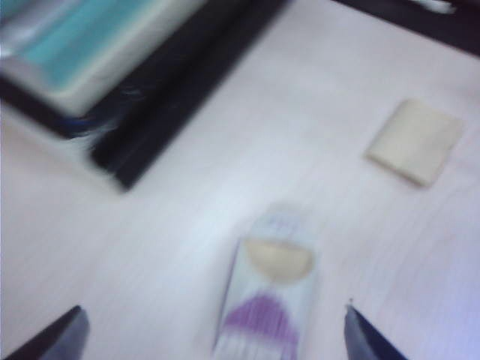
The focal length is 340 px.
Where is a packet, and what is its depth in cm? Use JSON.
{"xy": [416, 139], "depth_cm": 27.6}
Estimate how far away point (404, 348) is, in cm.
21.3
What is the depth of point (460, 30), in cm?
32.9
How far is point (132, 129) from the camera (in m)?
0.241
